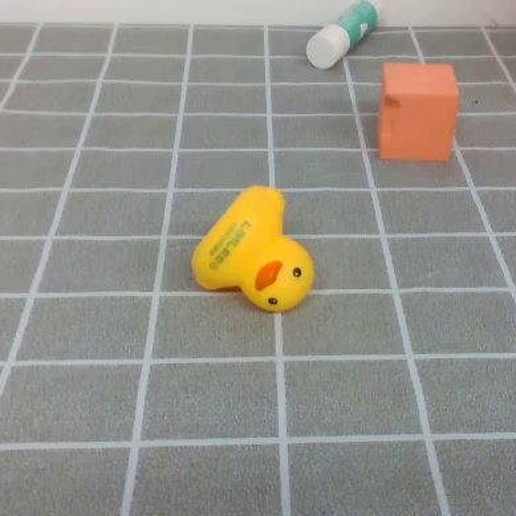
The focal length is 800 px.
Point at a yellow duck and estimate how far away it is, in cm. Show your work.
Location: (255, 254)
Endpoints: (218, 220), (306, 294)
Apparent span = sqrt((306 - 218)**2 + (294 - 220)**2) = 115 px
Real span ~ 4.4 cm
Depth = focal length * real span / apparent span = 800 * 4.4 / 115 = 30.6 cm
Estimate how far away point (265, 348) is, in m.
0.304
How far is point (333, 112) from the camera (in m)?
0.460
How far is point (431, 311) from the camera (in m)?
0.323
